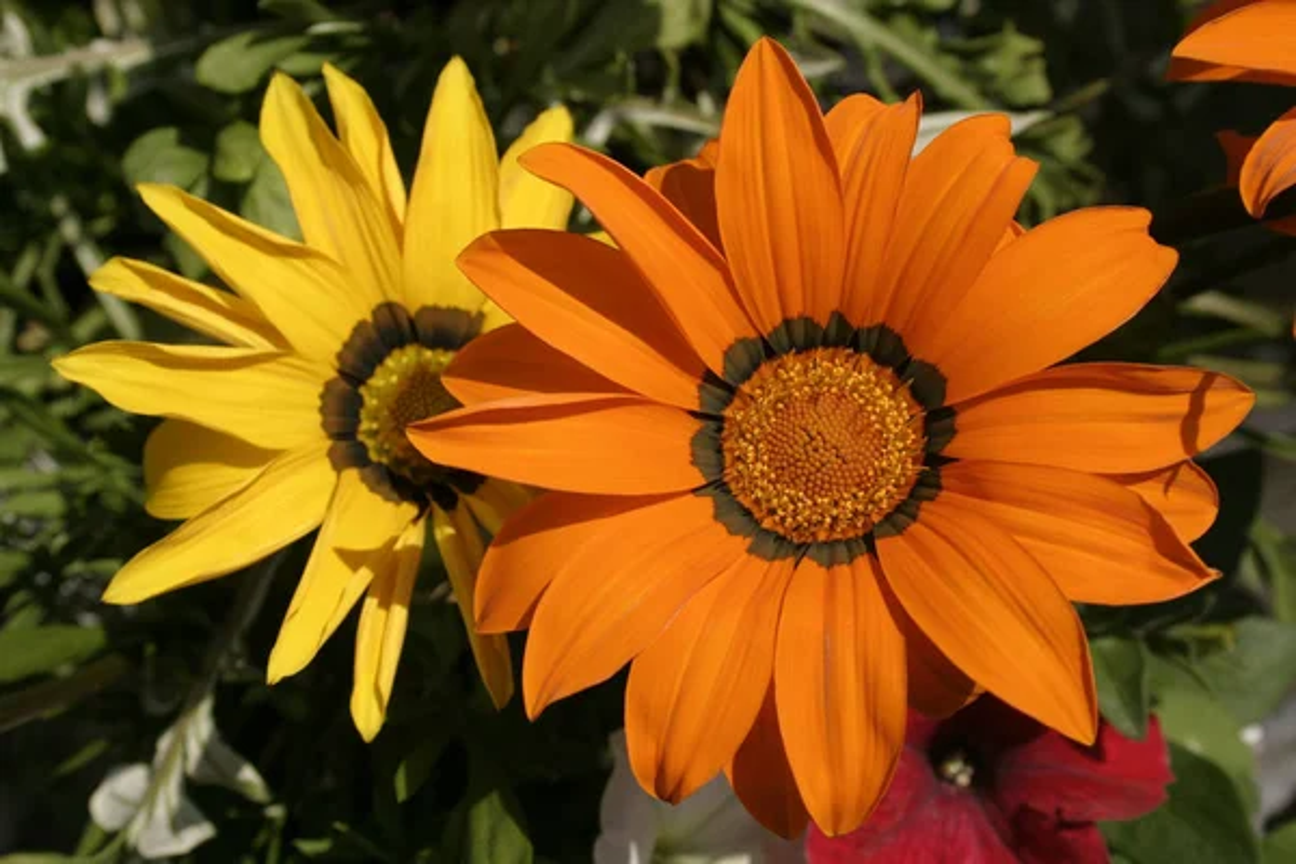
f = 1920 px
**Distance from the orange petal located at (1102, 417) to the yellow petal located at (206, 387)? Answer in a sentence.**
The yellow petal located at (206, 387) and the orange petal located at (1102, 417) sit about 9 cm from each other.

**How far away does the flower center disc located at (821, 443) sit from the point where this was shot? Answer in a sentence.**
The estimated depth of the flower center disc located at (821, 443) from the camera is 21 cm.

**Please check if the flower center disc located at (821, 443)'s width goes beyond 5 cm.**
No.

**How long is the orange petal located at (1102, 417) in actual size? Answer in a sentence.**
The longest visible dimension of the orange petal located at (1102, 417) is 3 cm.

**How long is the yellow petal located at (206, 387) in actual size? Answer in a sentence.**
Taking its longest dimension, the yellow petal located at (206, 387) measures about 3 cm.

**Does the yellow petal located at (206, 387) have a width larger than 2 cm?**
No.

